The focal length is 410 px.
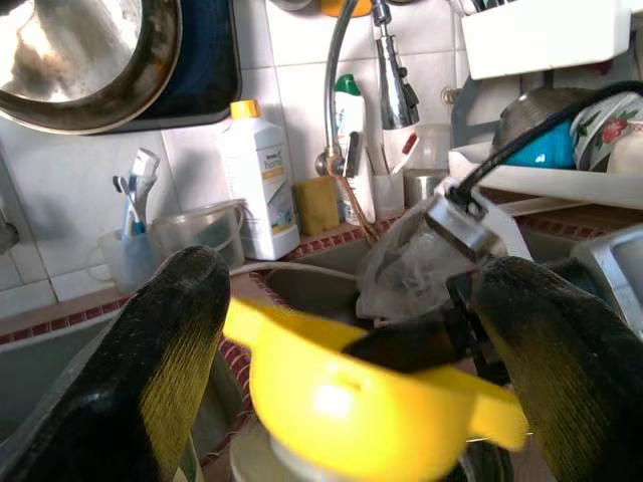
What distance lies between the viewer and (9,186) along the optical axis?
49.8cm

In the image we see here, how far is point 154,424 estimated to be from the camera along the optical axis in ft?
0.21

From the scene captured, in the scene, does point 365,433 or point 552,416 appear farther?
point 365,433

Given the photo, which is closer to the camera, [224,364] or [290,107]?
[224,364]

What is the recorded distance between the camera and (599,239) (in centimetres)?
20.1

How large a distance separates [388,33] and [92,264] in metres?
0.49

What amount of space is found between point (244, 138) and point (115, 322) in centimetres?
49.7

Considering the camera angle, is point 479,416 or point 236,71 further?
point 236,71

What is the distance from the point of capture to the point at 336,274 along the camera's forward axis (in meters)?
0.63

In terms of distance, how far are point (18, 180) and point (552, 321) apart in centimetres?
60.7

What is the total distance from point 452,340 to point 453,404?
52 millimetres

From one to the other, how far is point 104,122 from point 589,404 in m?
0.56

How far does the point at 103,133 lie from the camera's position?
20.84 inches

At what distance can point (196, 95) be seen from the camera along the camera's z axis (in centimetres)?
54.0

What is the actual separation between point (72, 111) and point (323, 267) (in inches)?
15.18

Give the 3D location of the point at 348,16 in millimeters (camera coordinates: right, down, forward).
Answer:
(34, -310, 561)

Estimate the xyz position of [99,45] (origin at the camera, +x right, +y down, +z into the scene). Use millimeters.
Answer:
(-246, -213, 443)

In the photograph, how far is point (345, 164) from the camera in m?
0.63

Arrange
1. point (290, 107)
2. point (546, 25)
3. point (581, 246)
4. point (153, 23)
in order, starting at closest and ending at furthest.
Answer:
point (581, 246) < point (153, 23) < point (546, 25) < point (290, 107)

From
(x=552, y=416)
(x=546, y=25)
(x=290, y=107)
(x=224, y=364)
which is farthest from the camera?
(x=290, y=107)

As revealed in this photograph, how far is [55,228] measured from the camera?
1.738 feet

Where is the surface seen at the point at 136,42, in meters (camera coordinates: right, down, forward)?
(-0.210, -0.220, 0.450)

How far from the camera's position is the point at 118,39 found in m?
0.45
